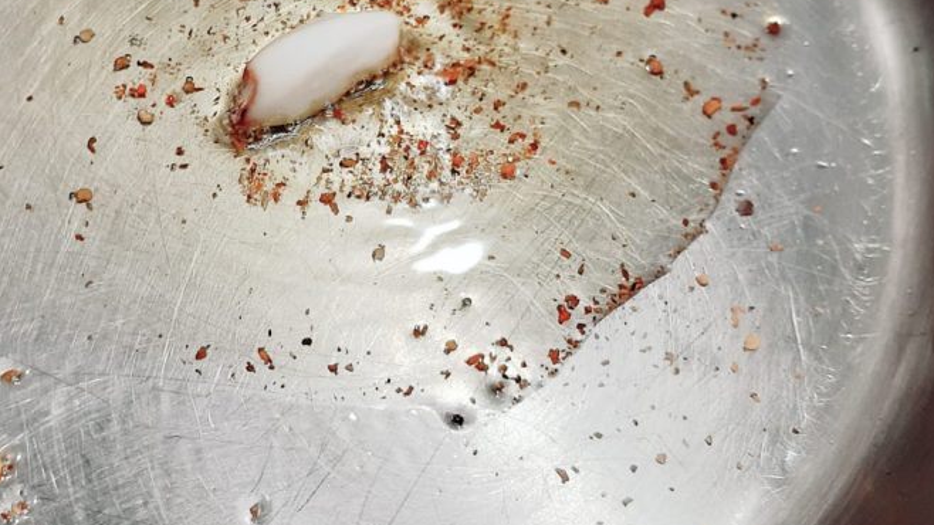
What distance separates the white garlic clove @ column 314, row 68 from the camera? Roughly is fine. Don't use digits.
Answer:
twenty-eight centimetres
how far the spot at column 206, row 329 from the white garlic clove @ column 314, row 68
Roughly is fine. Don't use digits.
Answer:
four centimetres
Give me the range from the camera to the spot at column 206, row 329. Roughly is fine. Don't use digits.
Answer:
twenty-eight centimetres
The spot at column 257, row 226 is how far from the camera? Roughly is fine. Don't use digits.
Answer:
twenty-eight centimetres
